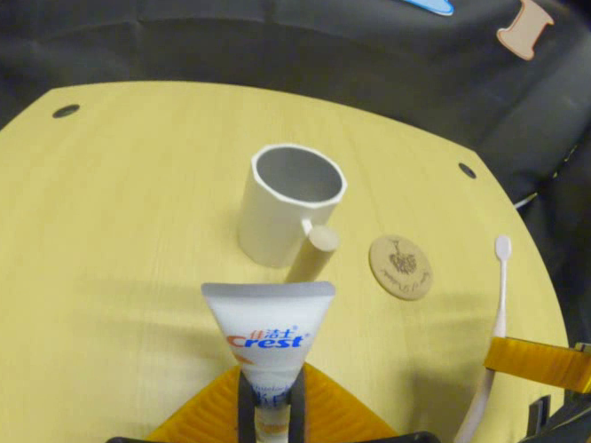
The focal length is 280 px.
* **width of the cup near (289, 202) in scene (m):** 0.07
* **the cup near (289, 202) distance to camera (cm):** 21
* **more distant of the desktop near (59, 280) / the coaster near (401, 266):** coaster
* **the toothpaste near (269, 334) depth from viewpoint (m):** 0.09
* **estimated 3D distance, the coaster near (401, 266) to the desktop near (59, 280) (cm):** 38
